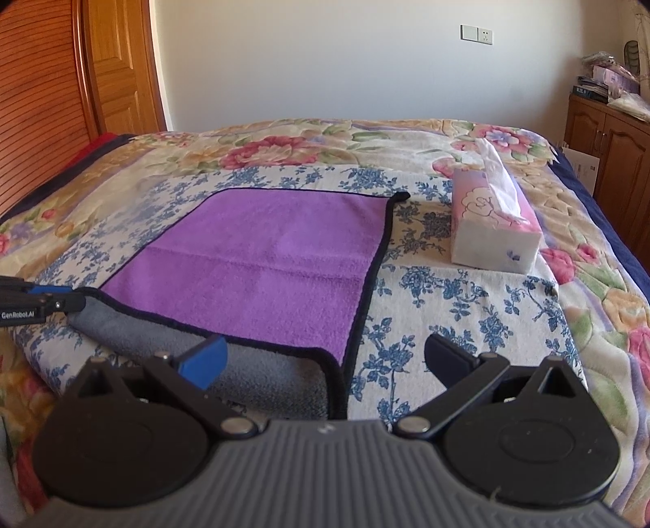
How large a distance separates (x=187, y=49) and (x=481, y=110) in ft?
5.69

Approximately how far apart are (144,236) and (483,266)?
1.373 ft

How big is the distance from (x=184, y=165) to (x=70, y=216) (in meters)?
0.32

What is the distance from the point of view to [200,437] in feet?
0.16

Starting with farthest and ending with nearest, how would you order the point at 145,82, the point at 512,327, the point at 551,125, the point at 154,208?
the point at 145,82, the point at 551,125, the point at 154,208, the point at 512,327

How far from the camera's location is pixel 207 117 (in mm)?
1633

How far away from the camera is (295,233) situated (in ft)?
1.08

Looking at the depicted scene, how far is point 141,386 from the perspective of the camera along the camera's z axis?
0.07 m

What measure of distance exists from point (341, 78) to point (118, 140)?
1.11 metres

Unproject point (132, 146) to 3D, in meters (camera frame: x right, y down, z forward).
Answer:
(-0.634, -0.389, 0.773)

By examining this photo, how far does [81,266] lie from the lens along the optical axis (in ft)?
1.03

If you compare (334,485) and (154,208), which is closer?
(334,485)

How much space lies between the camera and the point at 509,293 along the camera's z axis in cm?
23.8

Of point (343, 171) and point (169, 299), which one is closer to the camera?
point (169, 299)

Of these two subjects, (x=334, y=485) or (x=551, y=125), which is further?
(x=551, y=125)

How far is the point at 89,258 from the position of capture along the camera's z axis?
12.96 inches

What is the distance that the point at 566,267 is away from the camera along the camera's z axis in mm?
295

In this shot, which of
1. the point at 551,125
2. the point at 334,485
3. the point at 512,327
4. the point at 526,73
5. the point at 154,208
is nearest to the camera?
the point at 334,485

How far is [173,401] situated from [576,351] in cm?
27.3

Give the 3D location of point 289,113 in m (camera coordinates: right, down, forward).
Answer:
(-0.209, -0.860, 1.533)

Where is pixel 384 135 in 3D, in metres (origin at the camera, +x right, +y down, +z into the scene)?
(0.149, -0.341, 0.721)

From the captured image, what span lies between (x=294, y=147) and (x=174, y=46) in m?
1.53

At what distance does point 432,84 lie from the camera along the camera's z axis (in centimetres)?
125.7
